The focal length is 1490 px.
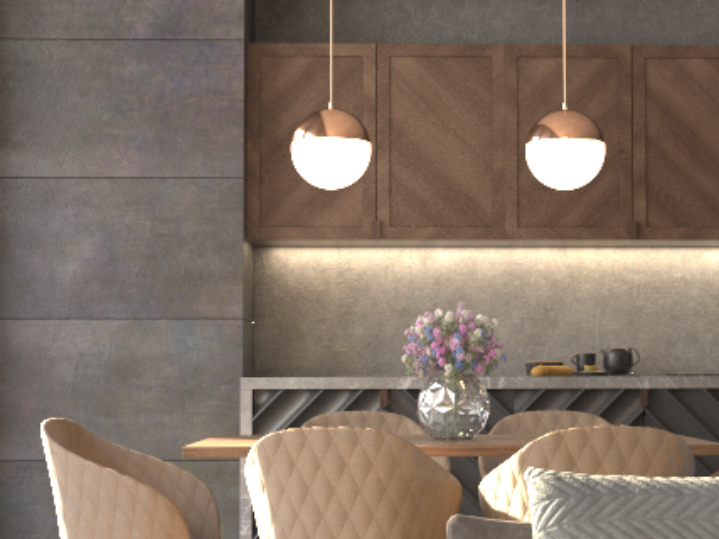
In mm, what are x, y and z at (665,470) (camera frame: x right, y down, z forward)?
(746, 489, 3568)

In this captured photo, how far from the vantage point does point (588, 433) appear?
3.53 m

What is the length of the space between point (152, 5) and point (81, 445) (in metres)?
2.56

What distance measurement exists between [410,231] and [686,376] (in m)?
1.35

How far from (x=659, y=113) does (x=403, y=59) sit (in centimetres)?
116

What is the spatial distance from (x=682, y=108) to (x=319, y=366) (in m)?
2.01

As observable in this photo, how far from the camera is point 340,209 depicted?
654 cm

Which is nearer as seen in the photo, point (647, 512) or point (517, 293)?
point (647, 512)

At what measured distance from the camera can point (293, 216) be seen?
258 inches

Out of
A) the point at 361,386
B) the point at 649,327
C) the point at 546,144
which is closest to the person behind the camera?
the point at 546,144

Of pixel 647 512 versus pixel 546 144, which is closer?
pixel 647 512

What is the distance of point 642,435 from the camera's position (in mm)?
3544

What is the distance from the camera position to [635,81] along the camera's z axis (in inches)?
258

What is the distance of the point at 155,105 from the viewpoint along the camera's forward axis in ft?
21.1

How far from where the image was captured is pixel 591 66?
6.56 m

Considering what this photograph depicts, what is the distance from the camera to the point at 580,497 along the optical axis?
2.69m

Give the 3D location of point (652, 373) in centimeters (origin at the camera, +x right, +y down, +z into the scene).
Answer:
(136, 48, 680)

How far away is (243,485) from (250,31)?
2.03m

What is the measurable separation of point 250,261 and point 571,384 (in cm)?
155

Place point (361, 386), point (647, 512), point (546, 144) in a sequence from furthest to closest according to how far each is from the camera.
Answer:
point (361, 386) > point (546, 144) > point (647, 512)

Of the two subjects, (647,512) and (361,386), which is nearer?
(647,512)

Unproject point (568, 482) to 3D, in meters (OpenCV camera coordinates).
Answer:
(0.39, 0.39, 2.73)

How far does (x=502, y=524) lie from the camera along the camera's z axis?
2.77m
